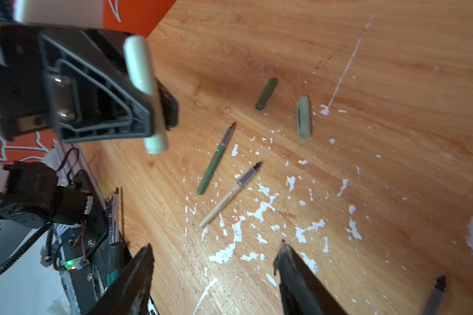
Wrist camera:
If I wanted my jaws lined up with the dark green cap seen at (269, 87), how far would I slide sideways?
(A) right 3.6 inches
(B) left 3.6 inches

A

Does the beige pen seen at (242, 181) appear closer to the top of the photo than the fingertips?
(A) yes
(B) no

A

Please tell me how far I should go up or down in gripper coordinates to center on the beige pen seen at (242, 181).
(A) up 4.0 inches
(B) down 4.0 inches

B

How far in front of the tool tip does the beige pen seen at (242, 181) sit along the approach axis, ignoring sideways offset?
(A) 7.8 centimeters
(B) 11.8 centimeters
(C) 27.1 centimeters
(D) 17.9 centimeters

D

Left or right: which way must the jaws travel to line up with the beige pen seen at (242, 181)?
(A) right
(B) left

A

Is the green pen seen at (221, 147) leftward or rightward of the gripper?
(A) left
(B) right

B

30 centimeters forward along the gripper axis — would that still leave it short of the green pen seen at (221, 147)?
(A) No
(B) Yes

A

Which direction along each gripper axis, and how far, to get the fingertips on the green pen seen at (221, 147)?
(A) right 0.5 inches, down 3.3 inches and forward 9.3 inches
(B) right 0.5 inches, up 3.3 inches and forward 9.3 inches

A

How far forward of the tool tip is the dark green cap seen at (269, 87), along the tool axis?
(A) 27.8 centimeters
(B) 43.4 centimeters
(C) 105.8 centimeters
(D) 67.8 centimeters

A

